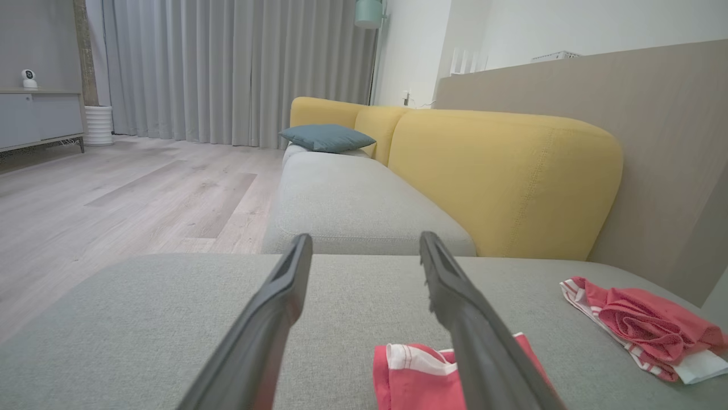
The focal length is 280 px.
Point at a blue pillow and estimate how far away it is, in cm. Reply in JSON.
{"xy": [334, 138], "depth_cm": 171.8}
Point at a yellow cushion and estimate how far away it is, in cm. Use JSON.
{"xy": [516, 171], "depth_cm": 69.5}
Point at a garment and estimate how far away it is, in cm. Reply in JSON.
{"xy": [416, 373], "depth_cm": 21.3}
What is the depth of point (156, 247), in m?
1.090
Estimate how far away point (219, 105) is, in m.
3.296
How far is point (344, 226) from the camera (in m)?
0.687
